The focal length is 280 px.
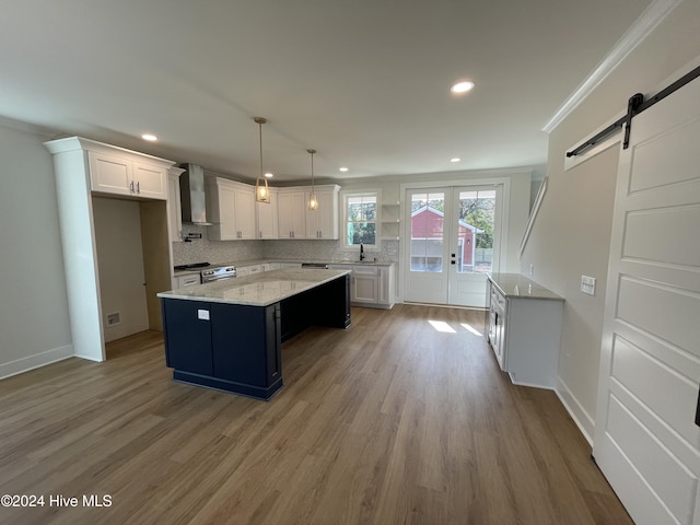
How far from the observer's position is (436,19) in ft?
4.79

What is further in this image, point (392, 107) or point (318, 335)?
point (318, 335)

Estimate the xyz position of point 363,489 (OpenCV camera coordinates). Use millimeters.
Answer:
(78, 1297, 1588)

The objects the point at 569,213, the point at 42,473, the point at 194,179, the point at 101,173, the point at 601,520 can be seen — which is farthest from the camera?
the point at 194,179

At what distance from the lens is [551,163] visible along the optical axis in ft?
9.54

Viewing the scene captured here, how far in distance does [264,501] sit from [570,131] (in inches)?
142

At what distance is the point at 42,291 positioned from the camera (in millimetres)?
3092

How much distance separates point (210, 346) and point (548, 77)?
3493 millimetres

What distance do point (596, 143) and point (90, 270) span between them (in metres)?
4.95

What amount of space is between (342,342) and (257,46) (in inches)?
126

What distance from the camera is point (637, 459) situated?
1.39m

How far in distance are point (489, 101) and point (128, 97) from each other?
3008mm

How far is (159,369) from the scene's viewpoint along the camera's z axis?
304 centimetres

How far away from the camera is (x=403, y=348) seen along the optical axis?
3.54 metres

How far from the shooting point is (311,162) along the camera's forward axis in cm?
440

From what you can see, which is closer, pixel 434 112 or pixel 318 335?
pixel 434 112

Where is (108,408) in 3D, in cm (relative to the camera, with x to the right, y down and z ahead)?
(-202, 122, 232)

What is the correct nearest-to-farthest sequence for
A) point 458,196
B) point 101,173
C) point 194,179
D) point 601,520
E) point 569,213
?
point 601,520
point 569,213
point 101,173
point 194,179
point 458,196

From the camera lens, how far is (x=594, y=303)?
2.01 meters

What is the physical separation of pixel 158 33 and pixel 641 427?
327cm

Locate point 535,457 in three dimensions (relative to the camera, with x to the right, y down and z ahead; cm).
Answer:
(120, 127, 181)

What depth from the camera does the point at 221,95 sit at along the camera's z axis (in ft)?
7.39

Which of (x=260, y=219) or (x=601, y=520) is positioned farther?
(x=260, y=219)
